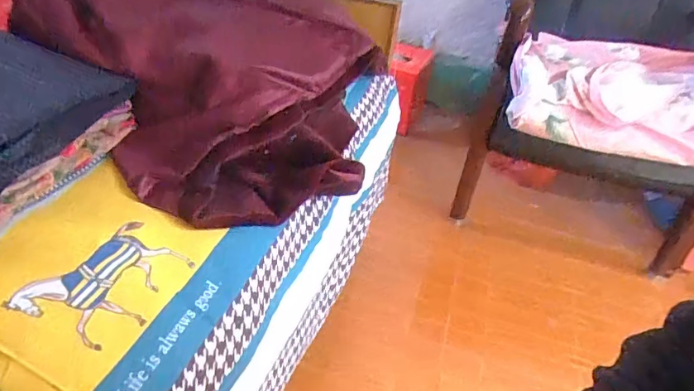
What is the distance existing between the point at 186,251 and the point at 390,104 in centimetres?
56.2

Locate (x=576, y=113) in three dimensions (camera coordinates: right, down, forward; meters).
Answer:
(0.494, -0.178, 1.123)

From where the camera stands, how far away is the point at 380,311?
123.8 cm

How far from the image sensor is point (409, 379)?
1.11 meters

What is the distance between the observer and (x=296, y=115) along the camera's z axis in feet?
2.40

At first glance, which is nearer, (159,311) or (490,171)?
(159,311)

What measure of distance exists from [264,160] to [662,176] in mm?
891

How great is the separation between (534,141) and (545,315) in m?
0.45

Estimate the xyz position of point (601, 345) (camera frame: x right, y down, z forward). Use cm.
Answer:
(57.9, 34.0, 121.1)

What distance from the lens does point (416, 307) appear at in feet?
4.17

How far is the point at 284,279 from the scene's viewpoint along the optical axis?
0.71m

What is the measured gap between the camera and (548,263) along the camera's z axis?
1.45 meters

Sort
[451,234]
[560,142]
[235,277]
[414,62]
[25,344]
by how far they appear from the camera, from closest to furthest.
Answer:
[25,344]
[235,277]
[560,142]
[451,234]
[414,62]

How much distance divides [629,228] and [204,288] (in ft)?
4.28

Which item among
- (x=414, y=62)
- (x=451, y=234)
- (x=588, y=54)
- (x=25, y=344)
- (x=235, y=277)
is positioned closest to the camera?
(x=25, y=344)

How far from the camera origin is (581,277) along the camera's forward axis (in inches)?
55.15

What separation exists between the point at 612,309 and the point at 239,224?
104.9 cm

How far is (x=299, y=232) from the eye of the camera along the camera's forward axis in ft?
2.46

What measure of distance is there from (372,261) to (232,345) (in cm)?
77.6

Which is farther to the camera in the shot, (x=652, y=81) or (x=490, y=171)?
(x=490, y=171)

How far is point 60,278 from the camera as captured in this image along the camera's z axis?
1.831 feet

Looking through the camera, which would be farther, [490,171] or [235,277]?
[490,171]

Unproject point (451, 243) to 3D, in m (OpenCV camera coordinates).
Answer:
(0.293, 0.136, 1.465)
